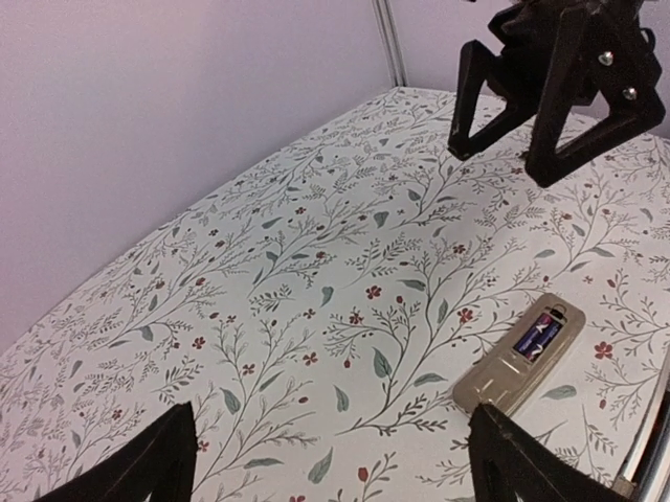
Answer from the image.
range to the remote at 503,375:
23 cm
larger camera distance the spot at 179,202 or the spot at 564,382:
the spot at 179,202
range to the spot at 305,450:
25 cm
